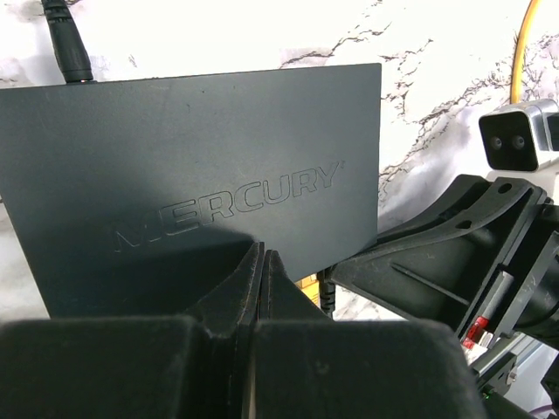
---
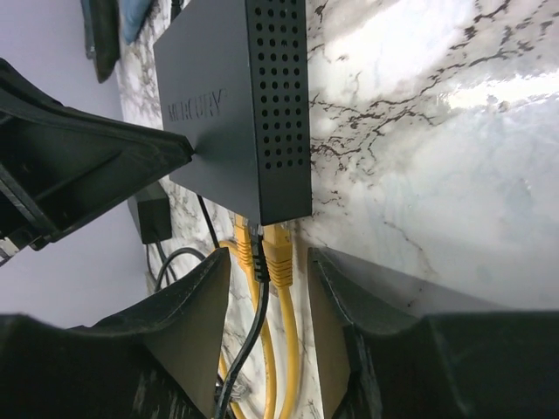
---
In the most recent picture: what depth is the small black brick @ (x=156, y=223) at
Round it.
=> 41 cm.
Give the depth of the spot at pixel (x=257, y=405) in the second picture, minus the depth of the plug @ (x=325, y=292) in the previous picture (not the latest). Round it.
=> 6 cm.
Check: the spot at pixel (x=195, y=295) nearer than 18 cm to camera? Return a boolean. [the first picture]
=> True
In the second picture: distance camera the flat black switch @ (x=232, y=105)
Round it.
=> 14 cm.
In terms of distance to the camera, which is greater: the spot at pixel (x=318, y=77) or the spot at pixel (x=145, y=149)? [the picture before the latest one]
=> The spot at pixel (x=318, y=77).
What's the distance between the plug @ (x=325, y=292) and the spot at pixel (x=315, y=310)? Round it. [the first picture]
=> 12 cm.
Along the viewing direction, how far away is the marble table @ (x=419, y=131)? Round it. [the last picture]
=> 10 cm.
